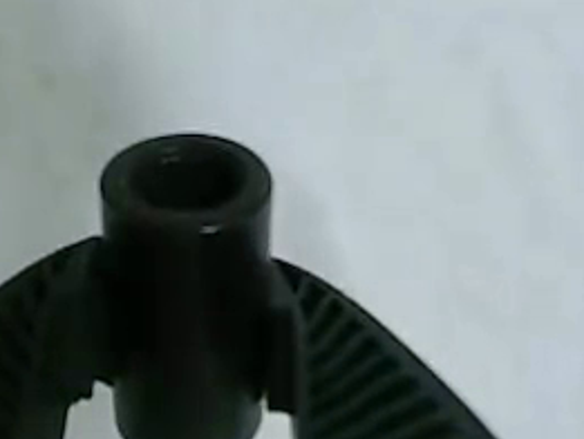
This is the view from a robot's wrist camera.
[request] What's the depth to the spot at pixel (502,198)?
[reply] 158 millimeters.
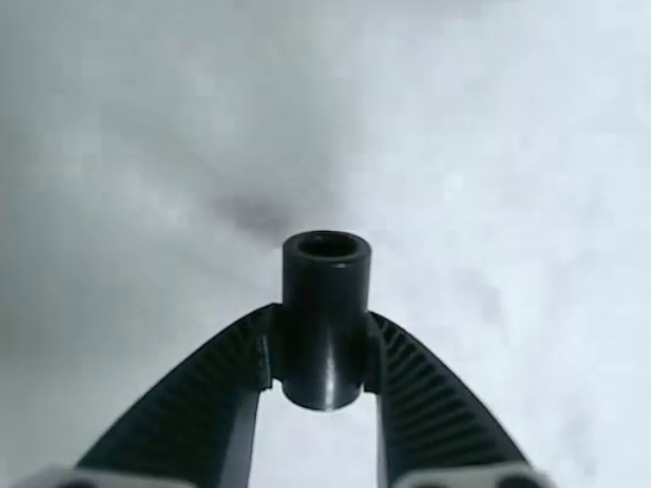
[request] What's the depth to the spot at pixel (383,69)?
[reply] 132 millimeters.
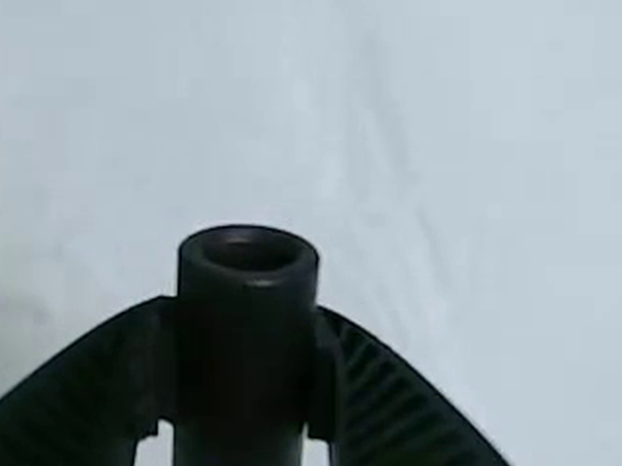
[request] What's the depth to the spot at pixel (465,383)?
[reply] 262 millimeters.
